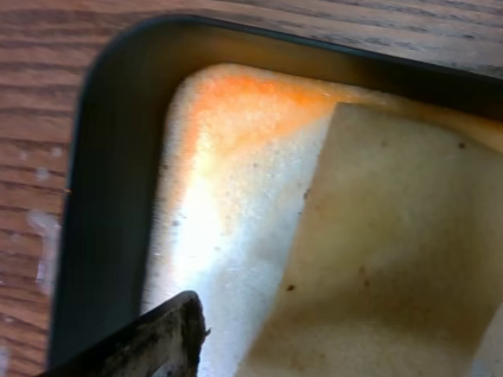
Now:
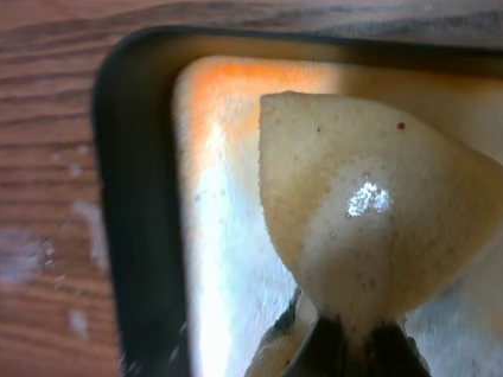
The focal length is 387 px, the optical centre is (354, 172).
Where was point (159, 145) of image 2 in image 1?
[148, 156]
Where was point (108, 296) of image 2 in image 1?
[44, 331]
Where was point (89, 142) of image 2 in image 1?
[66, 144]
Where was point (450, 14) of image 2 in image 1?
[494, 63]
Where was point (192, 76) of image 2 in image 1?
[200, 83]
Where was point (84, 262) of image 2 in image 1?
[26, 284]
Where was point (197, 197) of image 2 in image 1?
[174, 221]
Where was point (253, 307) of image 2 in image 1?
[219, 367]
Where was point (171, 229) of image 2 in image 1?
[140, 257]
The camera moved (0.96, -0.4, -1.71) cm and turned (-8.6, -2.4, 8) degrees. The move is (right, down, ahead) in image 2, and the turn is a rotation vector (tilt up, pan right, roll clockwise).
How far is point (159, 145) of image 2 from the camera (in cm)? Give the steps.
In image 1: (148, 156)
Lens distortion: small
Corrected for the turn = (148, 156) rotated by (8.6, 2.4, -8) degrees = (162, 126)
Parallax in y = 126 − 145 = -19 px
Pixels from centre = 126 − 172 = -46 px
Depth = (focal length × move down − pixels from centre × move ahead) / parallax = (387 × (-0.4) − (-46) × (-1.71)) / (-19) = (-154.8 − 78.66) / (-19) = -233.46 / (-19) = 12.3 cm
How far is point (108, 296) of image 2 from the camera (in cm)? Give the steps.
In image 1: (44, 331)
Lens distortion: small
Corrected for the turn = (44, 331) rotated by (8.6, 2.4, -8) degrees = (104, 299)
Parallax in x = 104 − 108 = -4 px, too small to triangulate
Depth by eye ≈ 17.5 cm
